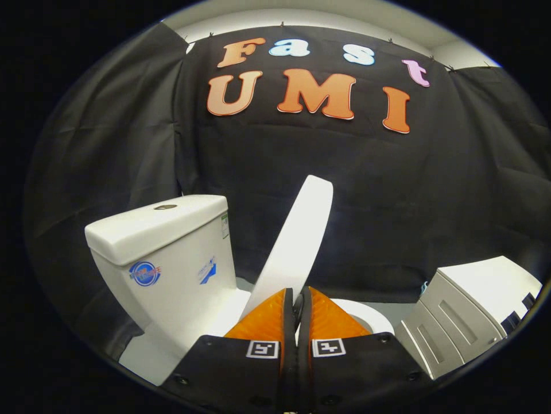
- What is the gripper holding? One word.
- Nothing
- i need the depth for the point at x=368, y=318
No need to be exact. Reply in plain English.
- 398 millimeters from the camera.
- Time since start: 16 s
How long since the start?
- 16 seconds
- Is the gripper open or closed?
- The gripper looks closed, with its fingers together.
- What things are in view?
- toilet, white drawers, colourful letters, black curtain, gripper
